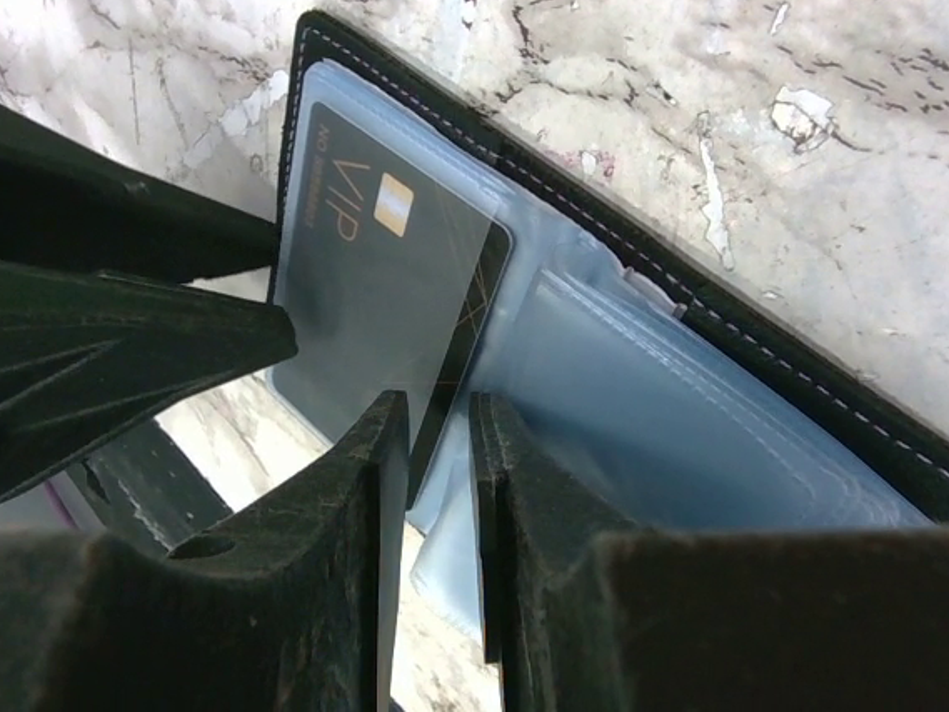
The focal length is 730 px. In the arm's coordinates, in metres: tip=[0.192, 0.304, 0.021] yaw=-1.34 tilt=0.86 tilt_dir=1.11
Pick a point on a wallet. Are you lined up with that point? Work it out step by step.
Wallet: pixel (472, 279)
Spot straight below the gripper: (450, 401)
Offset right in the picture: about 0.007 m
Offset up in the picture: about 0.028 m
Picture right, in the arm's axes = (cos(yaw), sin(yaw)) = (cos(-1.34), sin(-1.34)) = (0.229, -0.973)
Picture up, in the arm's axes = (-sin(yaw), cos(yaw)) = (0.973, 0.229)
Move = offset right * picture right + offset up * picture up = 0.007 * (0.229, -0.973) + 0.028 * (0.973, 0.229) = (0.029, 0.000) m
New position = tip + move = (0.192, 0.304) + (0.029, 0.000) = (0.221, 0.304) m
Length of the move = sqrt(0.029^2 + 0.000^2) = 0.029 m
Lined up (within 0.02 m)? 0.029 >= 0.02, so no
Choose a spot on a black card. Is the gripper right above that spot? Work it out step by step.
Black card: pixel (394, 254)
Spot straight below the gripper: (450, 401)
Offset right in the picture: about -0.014 m
Offset up in the picture: about 0.030 m
Picture right, in the arm's axes = (cos(yaw), sin(yaw)) = (cos(-1.34), sin(-1.34)) = (0.229, -0.973)
Picture up, in the arm's axes = (-sin(yaw), cos(yaw)) = (0.973, 0.229)
Move = offset right * picture right + offset up * picture up = -0.014 * (0.229, -0.973) + 0.030 * (0.973, 0.229) = (0.026, 0.020) m
New position = tip + move = (0.192, 0.304) + (0.026, 0.020) = (0.218, 0.324) m
Length of the move = sqrt(0.026^2 + 0.020^2) = 0.033 m
Lined up (within 0.02 m)? 0.033 >= 0.02, so no
